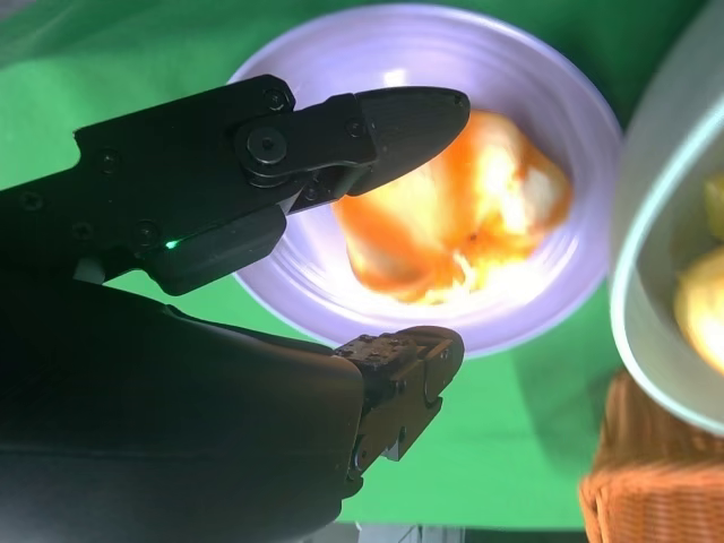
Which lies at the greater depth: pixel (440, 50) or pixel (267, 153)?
pixel (440, 50)

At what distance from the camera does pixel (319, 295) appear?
26.5 cm

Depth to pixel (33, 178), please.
24.8 cm

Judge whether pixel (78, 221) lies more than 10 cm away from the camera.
no

